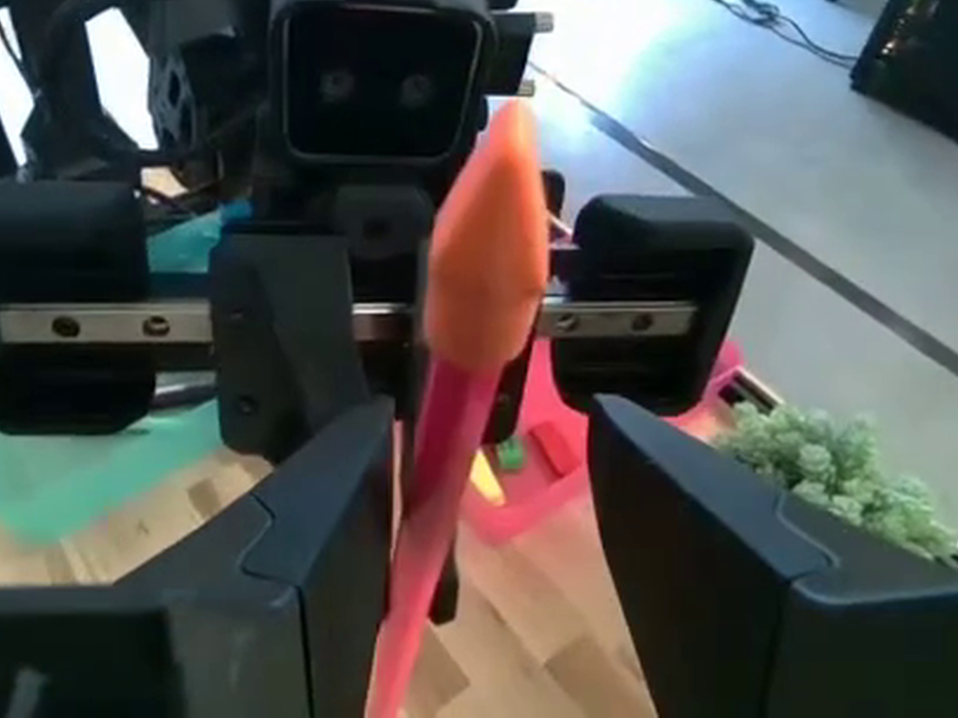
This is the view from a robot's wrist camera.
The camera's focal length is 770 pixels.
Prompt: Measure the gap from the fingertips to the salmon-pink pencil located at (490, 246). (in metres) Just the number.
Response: 0.038

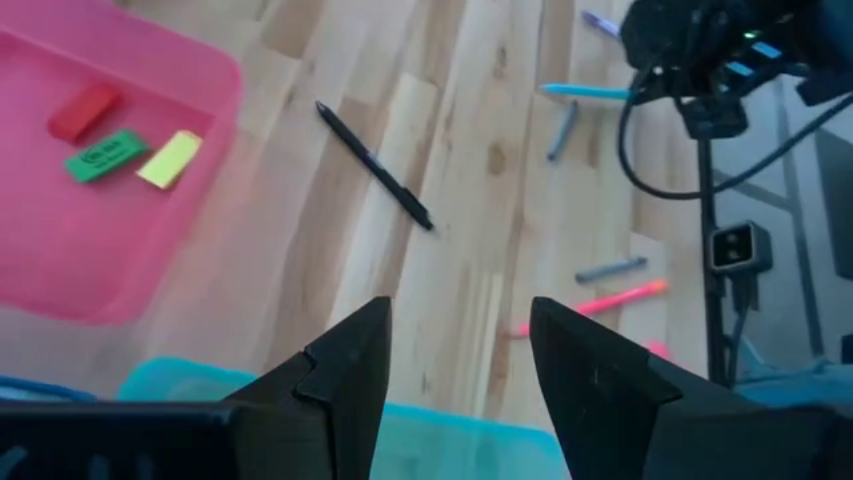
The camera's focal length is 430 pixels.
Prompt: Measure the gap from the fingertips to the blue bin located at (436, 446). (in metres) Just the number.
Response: 0.243

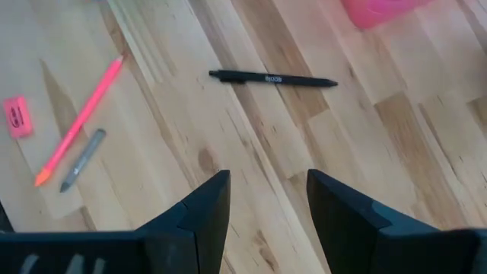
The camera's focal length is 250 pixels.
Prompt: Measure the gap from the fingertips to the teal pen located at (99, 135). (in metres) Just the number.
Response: 0.263

